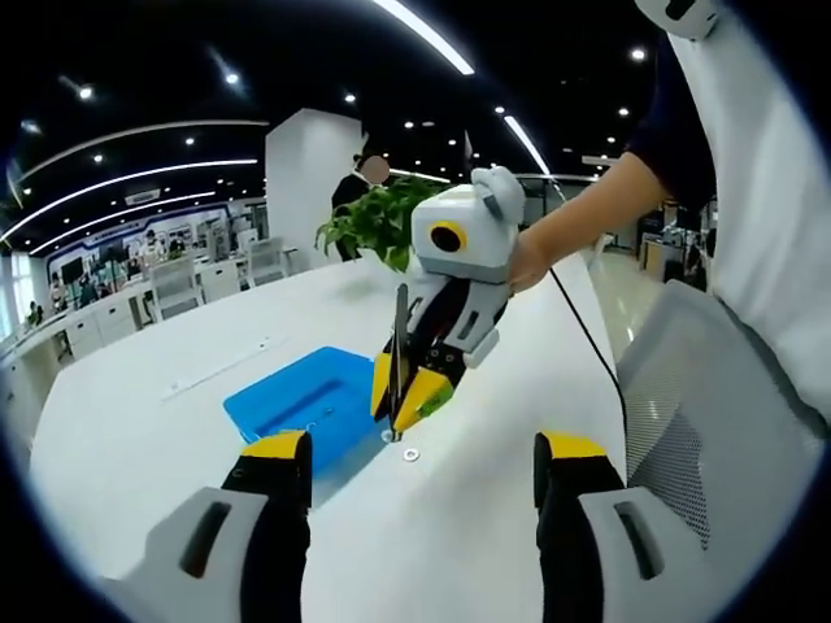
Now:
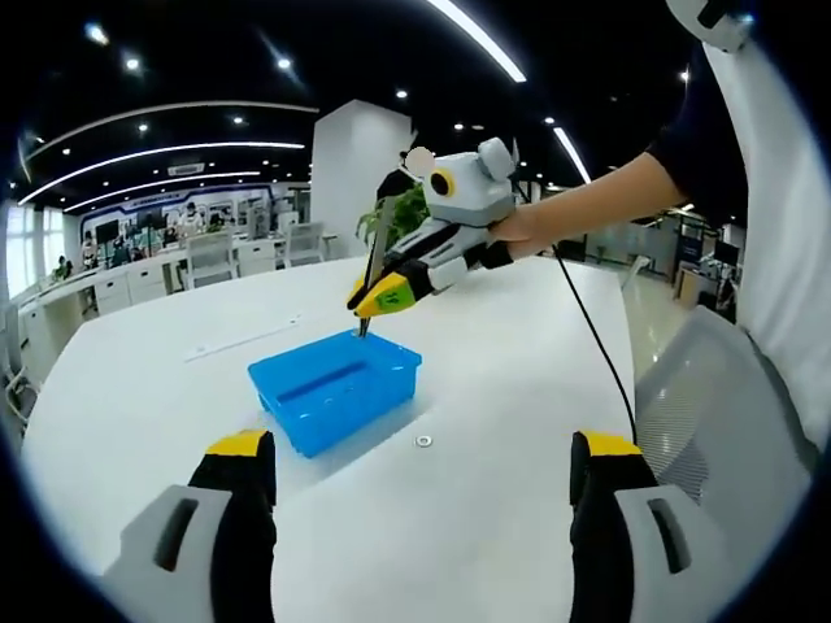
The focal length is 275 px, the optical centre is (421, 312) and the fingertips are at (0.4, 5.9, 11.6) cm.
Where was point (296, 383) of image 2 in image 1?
[273, 412]
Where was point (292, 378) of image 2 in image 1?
[269, 407]
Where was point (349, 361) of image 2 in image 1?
[322, 381]
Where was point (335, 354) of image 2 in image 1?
[308, 377]
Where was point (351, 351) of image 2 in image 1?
[323, 370]
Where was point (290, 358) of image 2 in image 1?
[264, 387]
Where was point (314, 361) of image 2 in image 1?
[288, 386]
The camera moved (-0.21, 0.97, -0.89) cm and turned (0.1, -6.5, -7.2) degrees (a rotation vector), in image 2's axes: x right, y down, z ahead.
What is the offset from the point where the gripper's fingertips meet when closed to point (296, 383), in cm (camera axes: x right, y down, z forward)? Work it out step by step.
In image 1: (273, 412)
Lens distortion: too large to triangulate
Depth ≈ 30.2 cm
Right of the camera ≈ -15.2 cm
Down from the camera ≈ 8.6 cm
Offset = (right, down, depth) - fingertips = (-15.2, 8.6, 30.2) - (0.4, 5.9, 11.6) = (-15.6, 2.7, 18.6) cm
Is that point where the fingertips would close? no
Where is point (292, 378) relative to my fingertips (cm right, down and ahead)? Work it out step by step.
In image 1: (269, 407)
Lens distortion: too large to triangulate
Depth ≈ 29.8 cm
Right of the camera ≈ -15.5 cm
Down from the camera ≈ 7.9 cm
Offset = (right, down, depth) - fingertips = (-15.5, 7.9, 29.8) - (0.4, 5.9, 11.6) = (-15.9, 2.0, 18.2) cm
Is that point where the fingertips would close? no
